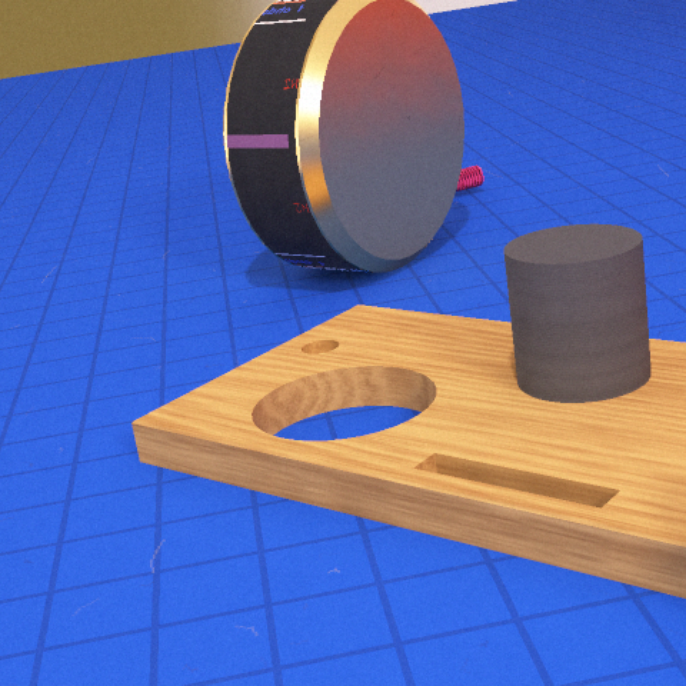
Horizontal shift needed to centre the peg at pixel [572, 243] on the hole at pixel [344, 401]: 5 centimetres
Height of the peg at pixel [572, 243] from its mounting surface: 3 centimetres
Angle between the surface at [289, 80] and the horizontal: 59 deg
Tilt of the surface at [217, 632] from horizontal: 0 deg
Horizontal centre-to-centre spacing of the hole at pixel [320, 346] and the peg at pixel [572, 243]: 7 centimetres
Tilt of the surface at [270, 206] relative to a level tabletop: 74 deg
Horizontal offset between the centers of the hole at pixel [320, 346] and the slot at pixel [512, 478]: 9 centimetres
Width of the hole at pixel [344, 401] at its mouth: 4 centimetres
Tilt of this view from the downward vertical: 71 deg
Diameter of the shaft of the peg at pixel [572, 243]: 3 centimetres
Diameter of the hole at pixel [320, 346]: 1 centimetre
